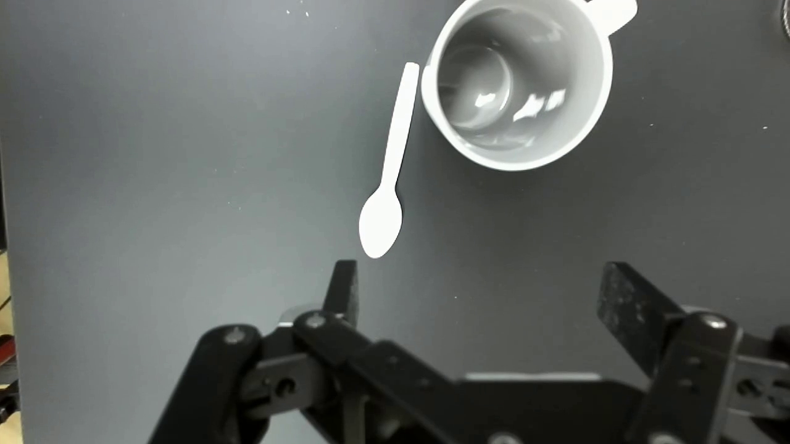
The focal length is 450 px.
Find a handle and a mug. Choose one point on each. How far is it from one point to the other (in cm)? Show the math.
Handle: at (407, 91), depth ≈ 33.0 cm
Mug: at (516, 74), depth ≈ 32.1 cm
Difference in the image plane ≈ 7.8 cm
Depth difference = 33.0 - 32.1 = 0.9 cm
Distance = √(difference in the image plane² + depth difference²) = √(7.8² + 0.9²) = 7.9 cm
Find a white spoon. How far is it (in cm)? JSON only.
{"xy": [382, 214], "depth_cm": 35.3}
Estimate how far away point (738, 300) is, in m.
0.40
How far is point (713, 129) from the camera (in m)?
0.35
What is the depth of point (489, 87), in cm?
33.0
